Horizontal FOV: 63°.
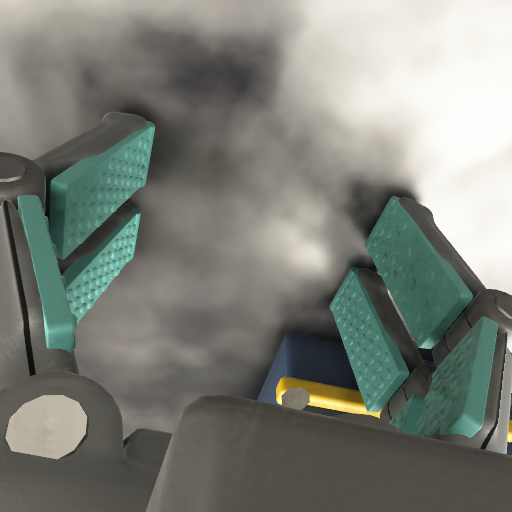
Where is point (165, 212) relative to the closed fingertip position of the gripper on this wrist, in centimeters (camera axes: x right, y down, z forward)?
(-2.9, -0.9, 0.5)

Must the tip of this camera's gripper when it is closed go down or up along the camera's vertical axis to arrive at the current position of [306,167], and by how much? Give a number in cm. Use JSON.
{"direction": "up", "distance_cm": 2.2}

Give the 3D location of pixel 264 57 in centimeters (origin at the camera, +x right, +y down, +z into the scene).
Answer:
(0.2, -5.3, 11.2)

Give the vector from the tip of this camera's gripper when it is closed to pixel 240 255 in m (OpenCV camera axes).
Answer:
(-0.005, 0.005, 0.015)

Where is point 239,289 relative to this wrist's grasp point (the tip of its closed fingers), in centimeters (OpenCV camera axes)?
(-0.5, 1.8, 2.5)

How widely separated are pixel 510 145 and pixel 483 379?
0.265ft

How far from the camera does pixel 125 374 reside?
193 mm

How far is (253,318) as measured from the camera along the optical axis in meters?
0.169

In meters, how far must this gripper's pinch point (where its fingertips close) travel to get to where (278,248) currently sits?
0.016

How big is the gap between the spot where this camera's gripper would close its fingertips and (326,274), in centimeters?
3.5

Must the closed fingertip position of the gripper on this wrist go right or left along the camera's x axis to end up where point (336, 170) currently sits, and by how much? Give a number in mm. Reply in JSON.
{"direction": "right", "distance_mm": 26}

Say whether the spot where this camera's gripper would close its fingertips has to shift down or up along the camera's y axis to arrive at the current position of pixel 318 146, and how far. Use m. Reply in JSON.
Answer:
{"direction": "up", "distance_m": 0.028}

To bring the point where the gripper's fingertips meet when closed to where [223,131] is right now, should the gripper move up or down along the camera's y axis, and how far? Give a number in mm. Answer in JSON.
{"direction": "up", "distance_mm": 32}

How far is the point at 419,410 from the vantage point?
0.351ft

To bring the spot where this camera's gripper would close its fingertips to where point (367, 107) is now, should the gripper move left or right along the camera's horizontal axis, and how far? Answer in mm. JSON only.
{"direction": "right", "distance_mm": 33}

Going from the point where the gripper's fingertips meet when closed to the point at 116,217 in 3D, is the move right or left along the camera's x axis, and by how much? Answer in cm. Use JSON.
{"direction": "left", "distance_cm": 4.2}

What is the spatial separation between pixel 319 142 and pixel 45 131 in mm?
82

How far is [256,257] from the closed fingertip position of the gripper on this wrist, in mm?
17

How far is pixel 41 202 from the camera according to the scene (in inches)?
3.32

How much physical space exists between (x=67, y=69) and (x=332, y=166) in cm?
8.0
